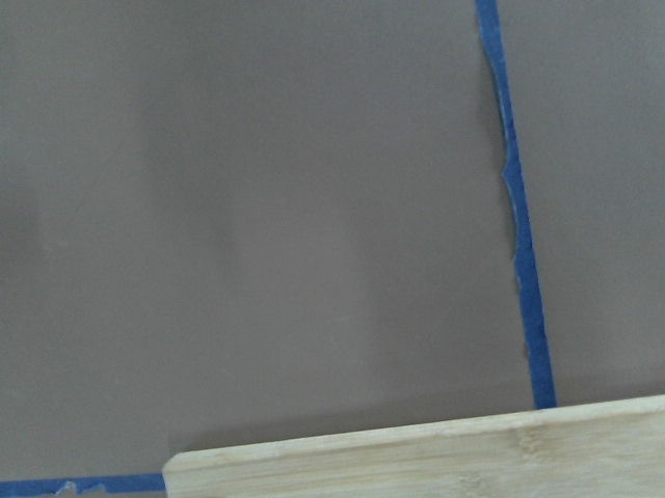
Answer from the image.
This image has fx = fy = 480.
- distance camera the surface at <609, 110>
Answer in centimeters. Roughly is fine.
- around 23 cm
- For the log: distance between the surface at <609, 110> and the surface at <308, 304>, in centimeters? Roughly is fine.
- around 18 cm
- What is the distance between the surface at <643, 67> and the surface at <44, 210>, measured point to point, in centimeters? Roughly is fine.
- around 33 cm
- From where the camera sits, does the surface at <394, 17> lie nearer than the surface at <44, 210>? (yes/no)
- yes
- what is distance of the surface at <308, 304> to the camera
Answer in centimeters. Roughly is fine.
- around 26 cm
